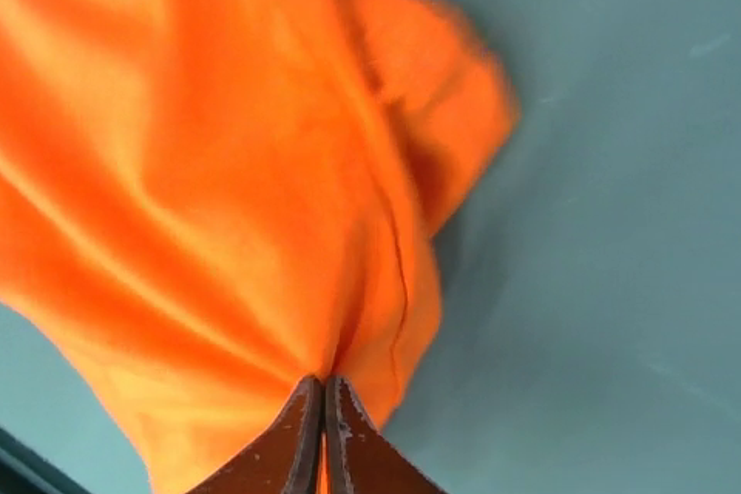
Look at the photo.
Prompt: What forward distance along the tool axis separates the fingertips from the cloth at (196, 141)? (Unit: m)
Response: 0.044 m

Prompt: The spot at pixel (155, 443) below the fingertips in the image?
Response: yes

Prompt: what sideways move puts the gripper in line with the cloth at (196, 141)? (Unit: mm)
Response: left: 31 mm

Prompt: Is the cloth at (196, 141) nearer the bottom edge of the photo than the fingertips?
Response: no

